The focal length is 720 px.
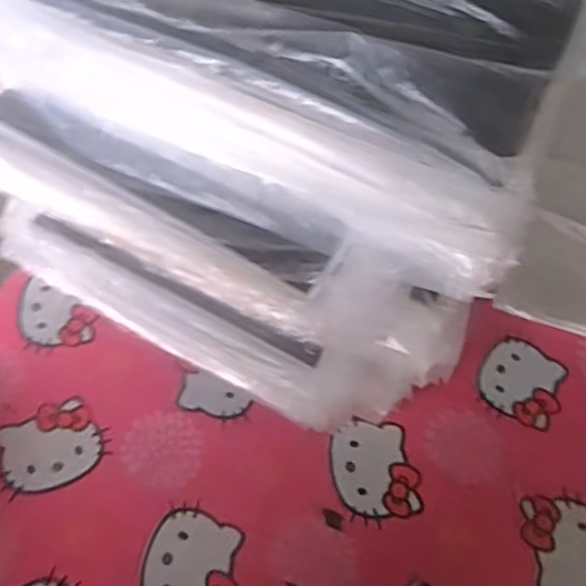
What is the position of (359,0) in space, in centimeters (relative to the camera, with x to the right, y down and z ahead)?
(4.2, -18.7, 44.4)

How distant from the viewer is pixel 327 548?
2.003 ft

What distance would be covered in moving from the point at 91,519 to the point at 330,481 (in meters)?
0.198

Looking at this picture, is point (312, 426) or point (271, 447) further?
point (271, 447)

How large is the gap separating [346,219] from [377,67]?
9.2 centimetres

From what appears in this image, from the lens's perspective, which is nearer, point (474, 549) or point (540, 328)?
point (474, 549)

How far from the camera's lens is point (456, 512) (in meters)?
0.640

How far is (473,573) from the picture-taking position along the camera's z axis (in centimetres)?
61.8

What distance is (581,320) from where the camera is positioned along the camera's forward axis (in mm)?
738

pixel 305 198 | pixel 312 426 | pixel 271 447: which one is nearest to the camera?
pixel 305 198

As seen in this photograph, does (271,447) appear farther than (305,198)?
Yes

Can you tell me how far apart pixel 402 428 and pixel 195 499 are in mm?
191

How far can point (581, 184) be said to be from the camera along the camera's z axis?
82.9 cm

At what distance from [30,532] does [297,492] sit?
0.217m

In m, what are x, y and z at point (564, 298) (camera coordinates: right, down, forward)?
(0.265, 0.001, 0.742)

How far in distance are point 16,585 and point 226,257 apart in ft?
1.085

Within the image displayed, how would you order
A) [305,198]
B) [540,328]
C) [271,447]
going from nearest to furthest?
[305,198]
[271,447]
[540,328]

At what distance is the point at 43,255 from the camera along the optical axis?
1.871ft

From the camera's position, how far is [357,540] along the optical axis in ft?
2.022

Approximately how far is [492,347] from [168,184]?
0.407 meters

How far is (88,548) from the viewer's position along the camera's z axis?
1.918ft

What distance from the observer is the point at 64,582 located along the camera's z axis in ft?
1.872

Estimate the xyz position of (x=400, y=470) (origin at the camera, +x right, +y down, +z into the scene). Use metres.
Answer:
(0.088, 0.147, 0.649)
